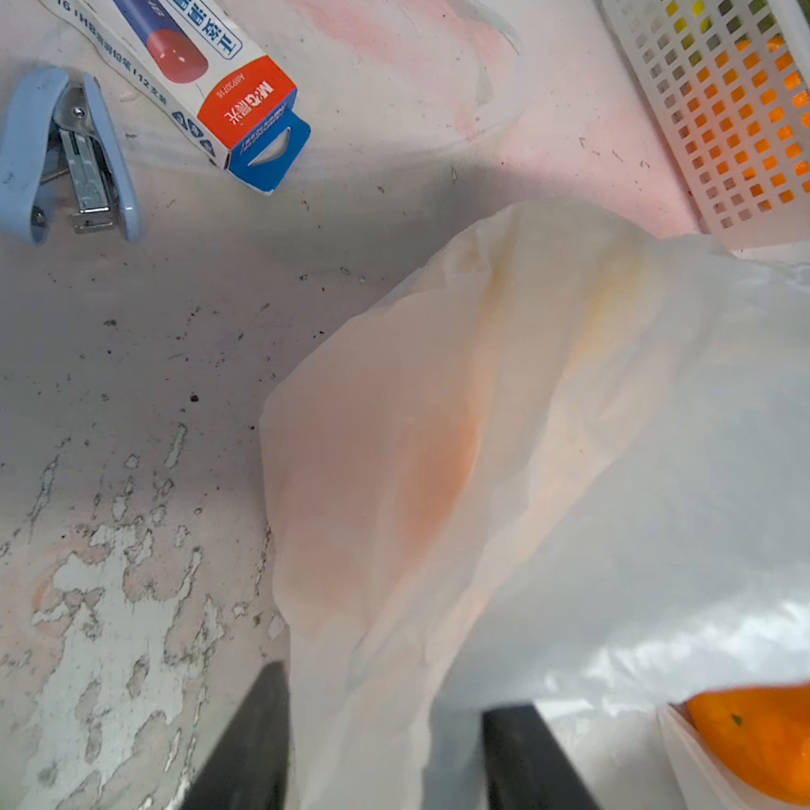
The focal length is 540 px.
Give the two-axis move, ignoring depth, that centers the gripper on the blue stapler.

left by 121 millimeters / up by 72 millimeters

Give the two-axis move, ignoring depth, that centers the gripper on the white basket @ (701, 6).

right by 187 millimeters / up by 122 millimeters

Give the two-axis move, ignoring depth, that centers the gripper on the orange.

right by 179 millimeters / down by 153 millimeters

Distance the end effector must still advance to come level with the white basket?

309 millimeters

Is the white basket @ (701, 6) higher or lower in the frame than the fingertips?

higher

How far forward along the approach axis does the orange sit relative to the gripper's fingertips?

77 millimeters

